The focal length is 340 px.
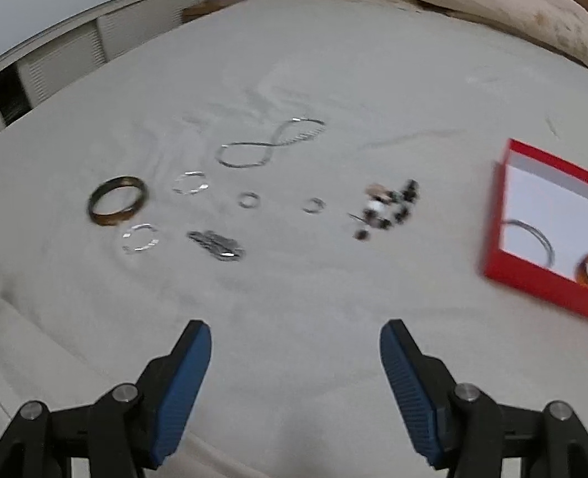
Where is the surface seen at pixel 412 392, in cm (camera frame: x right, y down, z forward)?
(3.2, 4.2, 8.2)

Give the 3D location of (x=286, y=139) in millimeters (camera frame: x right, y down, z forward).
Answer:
(-10, -126, 421)

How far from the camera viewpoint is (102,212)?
0.348 m

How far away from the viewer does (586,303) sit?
22.1 cm

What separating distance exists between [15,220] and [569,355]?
2.121 ft

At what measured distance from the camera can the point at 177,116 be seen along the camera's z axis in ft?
1.581

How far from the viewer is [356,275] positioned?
28.3 centimetres

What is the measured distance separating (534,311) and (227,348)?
0.264m

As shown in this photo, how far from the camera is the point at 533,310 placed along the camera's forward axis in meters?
0.245

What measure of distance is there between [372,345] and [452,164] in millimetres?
260

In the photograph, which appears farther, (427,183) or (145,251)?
(427,183)

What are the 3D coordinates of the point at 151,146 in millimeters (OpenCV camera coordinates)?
(-196, -126, 430)

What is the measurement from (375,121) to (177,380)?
440 mm

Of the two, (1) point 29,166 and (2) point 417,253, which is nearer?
(2) point 417,253

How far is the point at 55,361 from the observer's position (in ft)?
0.748

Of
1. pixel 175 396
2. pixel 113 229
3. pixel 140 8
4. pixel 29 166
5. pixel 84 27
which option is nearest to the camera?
pixel 175 396

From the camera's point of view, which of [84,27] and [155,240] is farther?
[84,27]

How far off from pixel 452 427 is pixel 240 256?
25.2 centimetres

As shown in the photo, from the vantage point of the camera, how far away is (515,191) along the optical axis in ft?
1.125

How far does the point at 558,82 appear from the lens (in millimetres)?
644

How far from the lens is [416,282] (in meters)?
0.274

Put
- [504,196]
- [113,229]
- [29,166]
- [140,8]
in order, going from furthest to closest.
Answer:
1. [140,8]
2. [29,166]
3. [113,229]
4. [504,196]

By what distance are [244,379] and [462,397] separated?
7.24 inches
